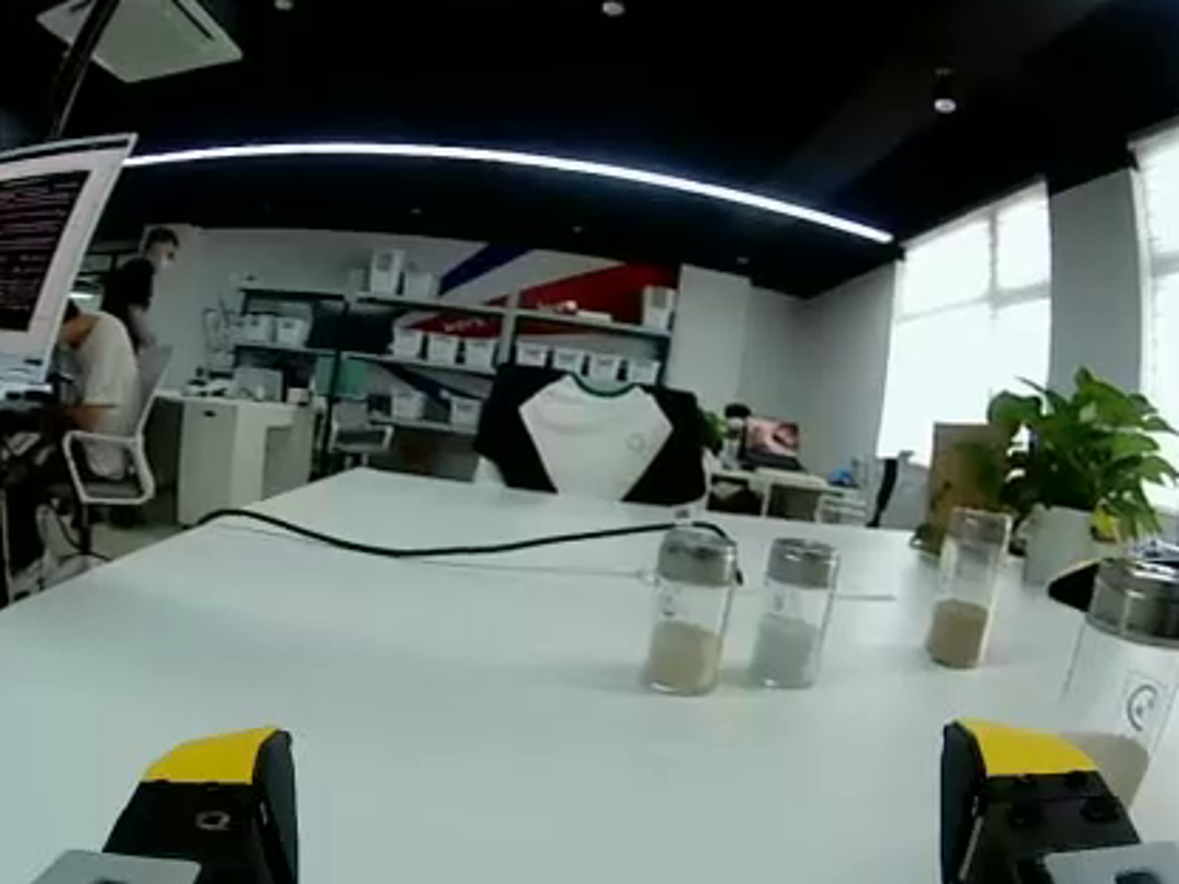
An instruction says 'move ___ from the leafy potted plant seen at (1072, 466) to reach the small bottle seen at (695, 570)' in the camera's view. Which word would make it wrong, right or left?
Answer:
right
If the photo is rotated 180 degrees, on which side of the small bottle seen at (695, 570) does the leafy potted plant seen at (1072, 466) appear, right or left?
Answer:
left
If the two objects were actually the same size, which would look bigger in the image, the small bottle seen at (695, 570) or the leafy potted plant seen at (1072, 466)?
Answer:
the small bottle
